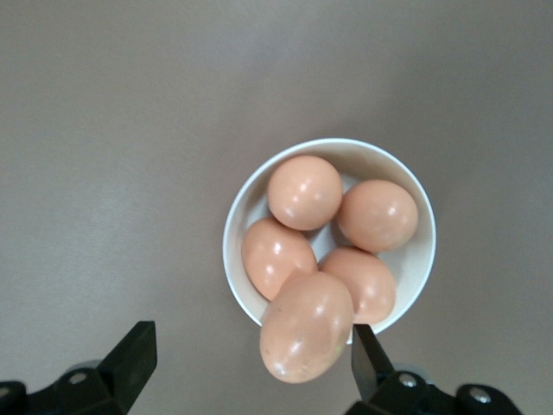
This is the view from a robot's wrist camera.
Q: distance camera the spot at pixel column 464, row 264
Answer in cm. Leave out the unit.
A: 24.2
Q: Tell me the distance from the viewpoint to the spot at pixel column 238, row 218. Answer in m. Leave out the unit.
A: 0.187
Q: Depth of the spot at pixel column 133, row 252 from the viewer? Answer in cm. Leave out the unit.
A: 22.1
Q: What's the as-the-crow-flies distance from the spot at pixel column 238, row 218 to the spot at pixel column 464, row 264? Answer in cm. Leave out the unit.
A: 17.1
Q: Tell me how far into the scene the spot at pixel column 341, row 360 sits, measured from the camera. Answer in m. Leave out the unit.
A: 0.249
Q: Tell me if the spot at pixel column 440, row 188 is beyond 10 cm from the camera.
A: yep
